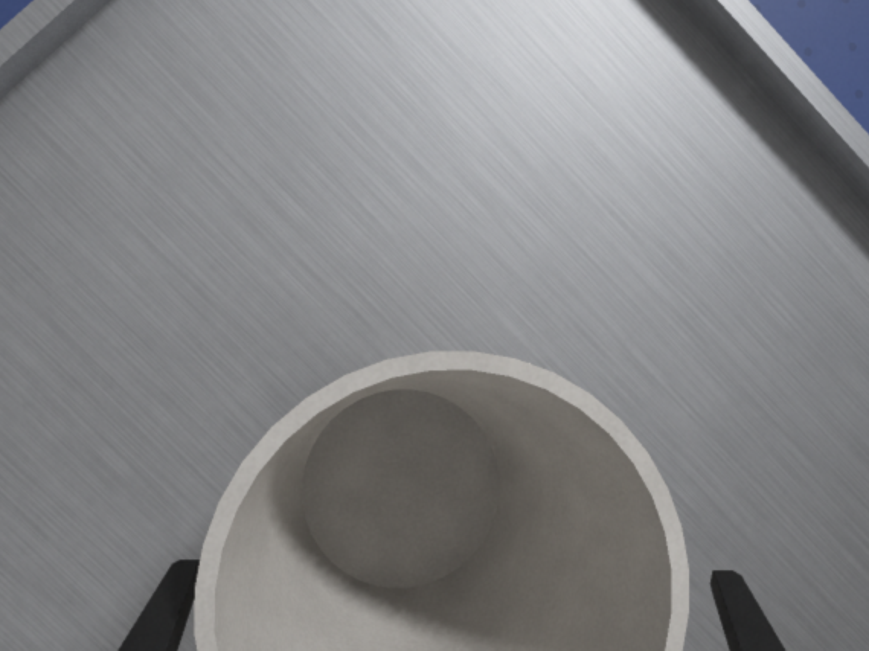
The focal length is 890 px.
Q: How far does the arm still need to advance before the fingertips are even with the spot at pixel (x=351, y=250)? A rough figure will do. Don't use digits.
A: nine centimetres
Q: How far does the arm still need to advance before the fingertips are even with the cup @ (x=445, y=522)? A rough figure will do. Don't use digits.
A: six centimetres
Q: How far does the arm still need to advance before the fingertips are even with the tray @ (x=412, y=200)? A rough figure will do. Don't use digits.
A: ten centimetres
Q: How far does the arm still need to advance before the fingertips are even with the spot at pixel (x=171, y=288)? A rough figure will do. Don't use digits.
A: eight centimetres
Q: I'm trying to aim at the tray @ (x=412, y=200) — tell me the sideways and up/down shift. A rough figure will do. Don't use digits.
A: left: one centimetre and up: three centimetres
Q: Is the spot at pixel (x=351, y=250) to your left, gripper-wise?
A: yep
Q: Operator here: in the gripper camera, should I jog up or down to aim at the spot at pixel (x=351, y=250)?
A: up
